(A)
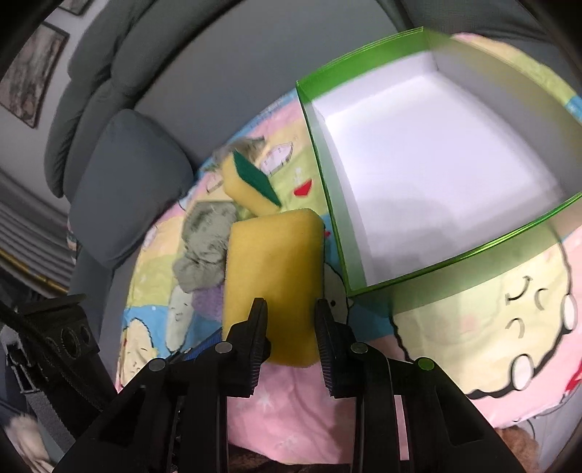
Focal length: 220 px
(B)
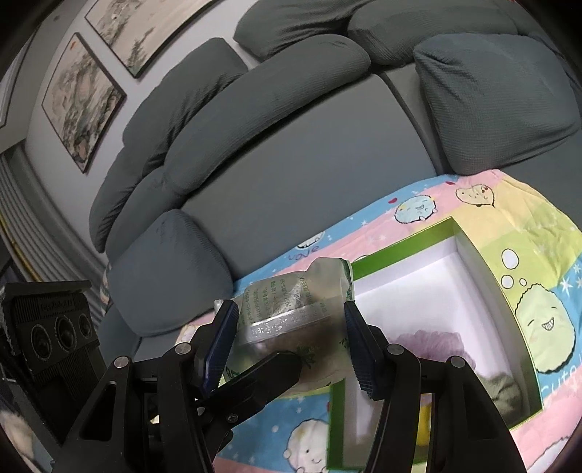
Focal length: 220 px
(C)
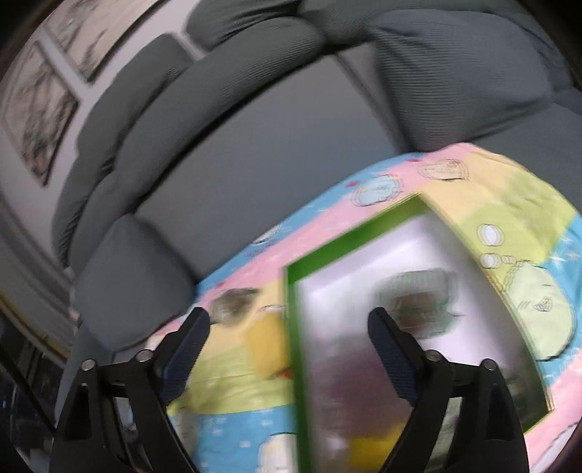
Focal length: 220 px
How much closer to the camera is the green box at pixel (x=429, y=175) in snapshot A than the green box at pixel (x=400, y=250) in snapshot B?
0.129 m.

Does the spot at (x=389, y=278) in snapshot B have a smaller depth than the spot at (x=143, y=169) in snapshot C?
Yes.

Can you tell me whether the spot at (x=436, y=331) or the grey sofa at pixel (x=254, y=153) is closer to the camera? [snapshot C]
The spot at (x=436, y=331).

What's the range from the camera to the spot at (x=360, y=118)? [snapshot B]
0.491 m.

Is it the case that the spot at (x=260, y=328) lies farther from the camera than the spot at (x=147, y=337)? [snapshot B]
No.

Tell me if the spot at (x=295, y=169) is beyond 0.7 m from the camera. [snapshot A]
No.

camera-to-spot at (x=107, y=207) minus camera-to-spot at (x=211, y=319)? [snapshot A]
0.313 m.

